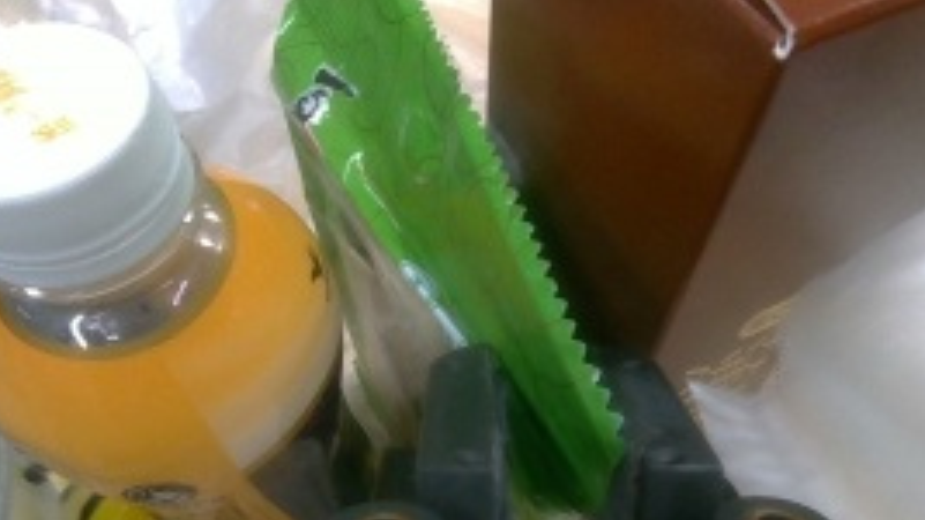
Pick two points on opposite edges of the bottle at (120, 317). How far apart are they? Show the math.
Real size ~ 5.4 cm
Opposite edges: (4, 434), (254, 184)
Size in pixels = sqrt((254 - 4)**2 + (434 - 184)**2) = 354 px
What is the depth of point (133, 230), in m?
0.093
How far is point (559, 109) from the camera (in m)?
0.118
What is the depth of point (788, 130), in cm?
8.6
